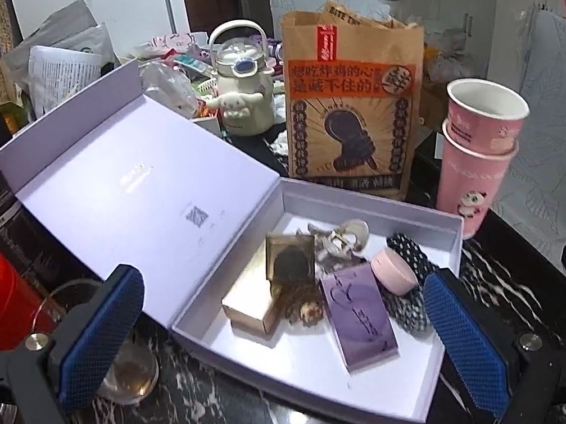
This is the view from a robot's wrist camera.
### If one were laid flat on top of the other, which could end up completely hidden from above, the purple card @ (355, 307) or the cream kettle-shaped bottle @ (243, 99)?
the purple card

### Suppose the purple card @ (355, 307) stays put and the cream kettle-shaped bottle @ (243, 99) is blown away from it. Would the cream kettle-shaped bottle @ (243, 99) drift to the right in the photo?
no

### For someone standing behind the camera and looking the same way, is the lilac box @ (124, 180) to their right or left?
left

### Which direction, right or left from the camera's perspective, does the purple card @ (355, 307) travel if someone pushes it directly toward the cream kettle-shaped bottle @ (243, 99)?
left

